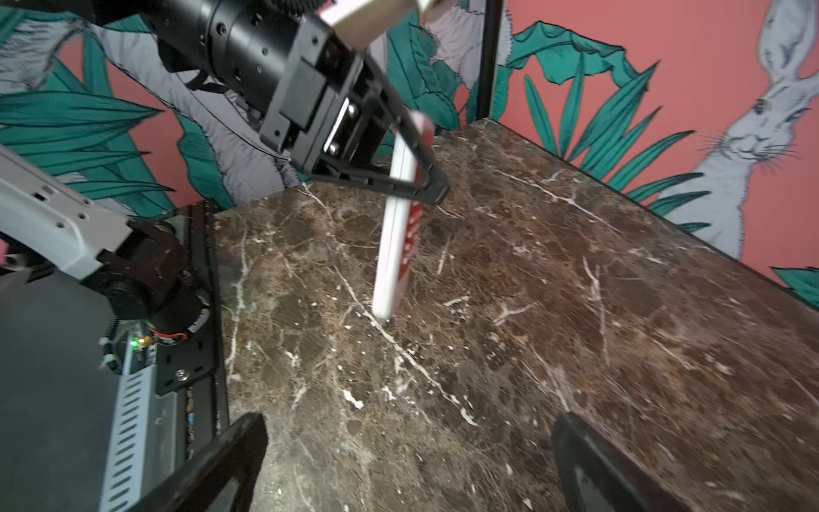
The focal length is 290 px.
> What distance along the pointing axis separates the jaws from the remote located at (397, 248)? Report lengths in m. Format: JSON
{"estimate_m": 0.115}
